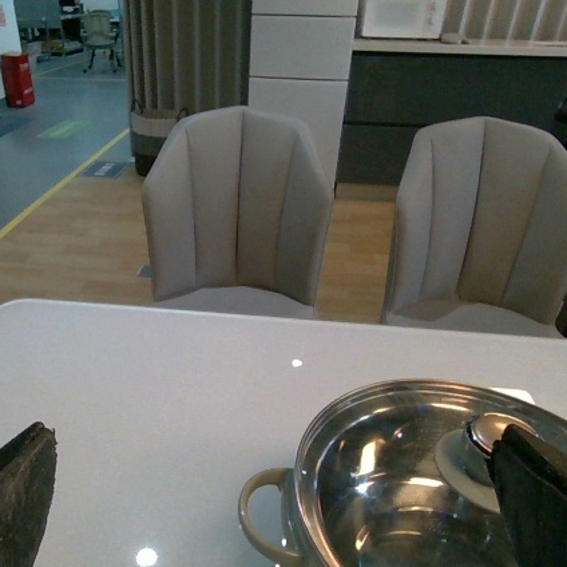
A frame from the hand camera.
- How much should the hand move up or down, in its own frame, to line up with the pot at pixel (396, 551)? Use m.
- Down: 0.293m.
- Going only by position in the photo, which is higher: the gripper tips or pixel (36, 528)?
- The gripper tips.
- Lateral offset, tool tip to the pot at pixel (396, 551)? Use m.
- Right: 0.131m.
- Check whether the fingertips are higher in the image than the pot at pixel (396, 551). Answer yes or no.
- Yes.
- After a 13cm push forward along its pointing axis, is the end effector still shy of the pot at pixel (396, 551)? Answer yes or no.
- Yes.
